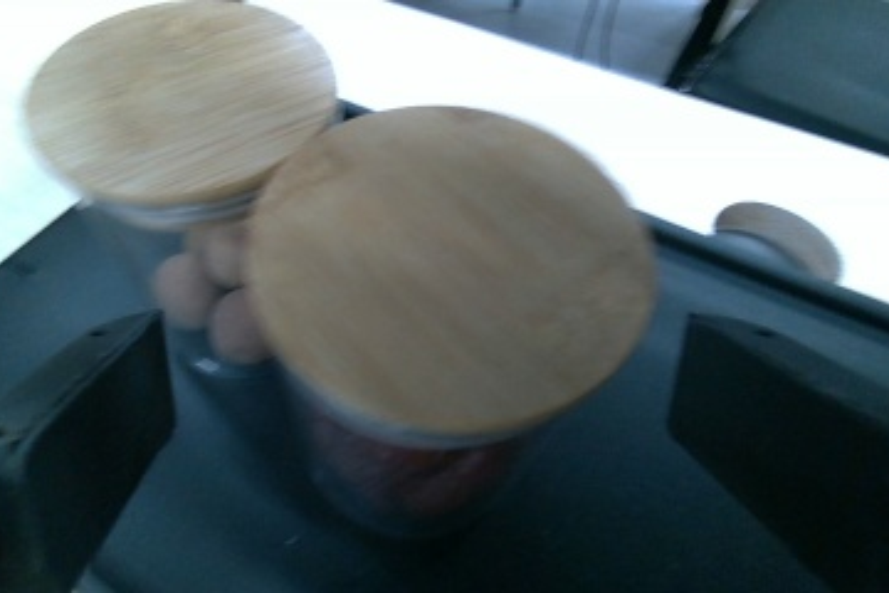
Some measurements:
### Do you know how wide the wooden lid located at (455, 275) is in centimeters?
6.4 centimeters

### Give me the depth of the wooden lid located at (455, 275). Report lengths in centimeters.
8.5 centimeters

